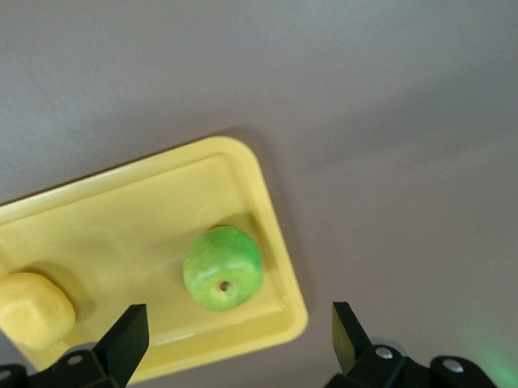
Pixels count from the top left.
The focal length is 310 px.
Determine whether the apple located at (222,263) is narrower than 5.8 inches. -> yes
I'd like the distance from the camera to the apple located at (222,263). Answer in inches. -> 11.2
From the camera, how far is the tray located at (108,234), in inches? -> 13.3
